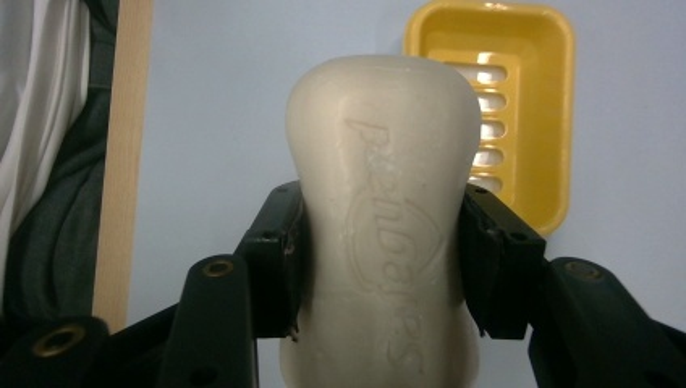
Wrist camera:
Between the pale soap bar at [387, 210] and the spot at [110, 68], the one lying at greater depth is the spot at [110, 68].
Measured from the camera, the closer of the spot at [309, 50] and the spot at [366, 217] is the spot at [366, 217].
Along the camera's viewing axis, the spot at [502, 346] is 8.8 inches out.
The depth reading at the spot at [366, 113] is 2.7 inches.
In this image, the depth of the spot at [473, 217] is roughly 3.1 inches.
